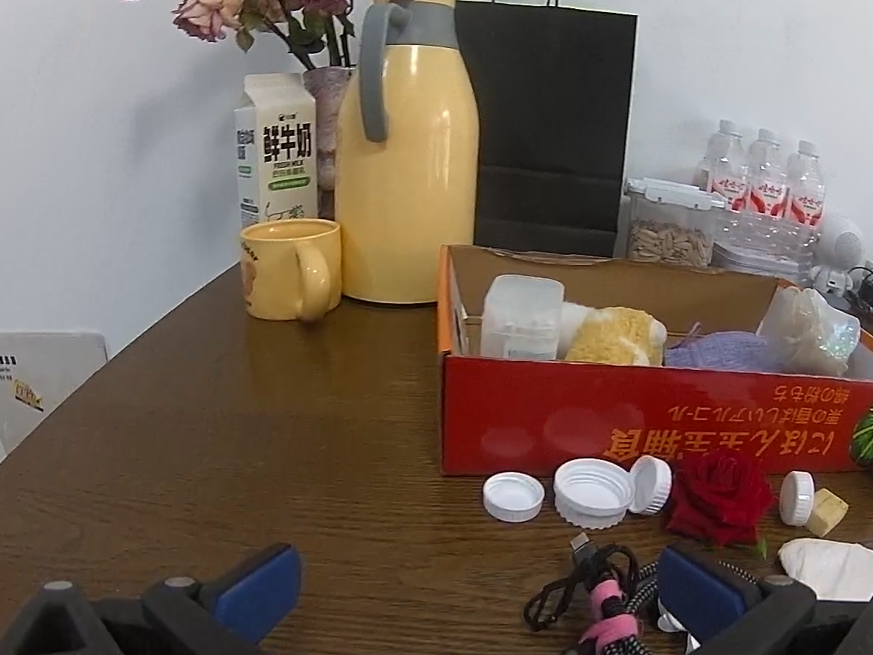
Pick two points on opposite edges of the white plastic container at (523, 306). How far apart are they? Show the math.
Physical size ~ 4.1 cm
Opposite edges: (483, 313), (558, 322)
Size in the image = sqrt((558 - 483)**2 + (322 - 313)**2) = 76 px
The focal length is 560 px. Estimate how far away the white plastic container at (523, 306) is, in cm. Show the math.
Distance = focal length * physical size / size in the image = 560 * 4.1 / 76 = 30.2 cm
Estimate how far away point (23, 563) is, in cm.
20.5
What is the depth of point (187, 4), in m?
0.39
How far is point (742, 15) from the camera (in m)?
0.56
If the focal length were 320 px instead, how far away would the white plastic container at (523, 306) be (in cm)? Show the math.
Distance = focal length * physical size / size in the image = 320 * 4.1 / 76 = 17.3 cm
